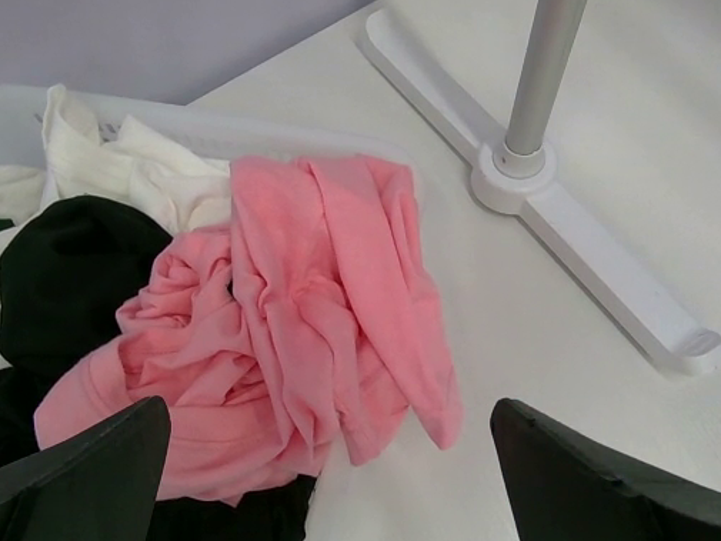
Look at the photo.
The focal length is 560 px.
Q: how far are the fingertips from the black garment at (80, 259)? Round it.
Estimated at 20 centimetres.
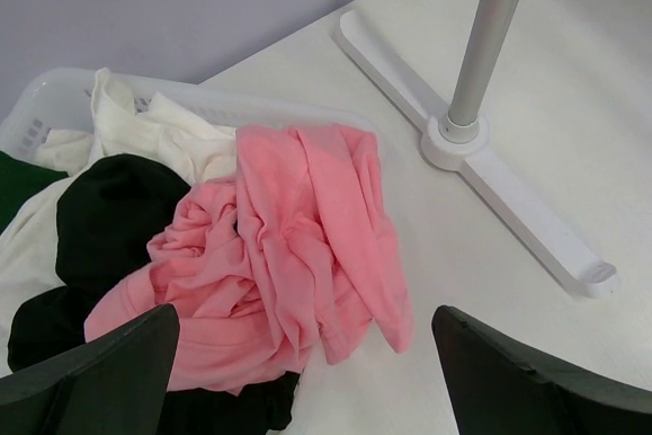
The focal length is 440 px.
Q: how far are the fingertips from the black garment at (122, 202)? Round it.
Estimated at 20 centimetres.
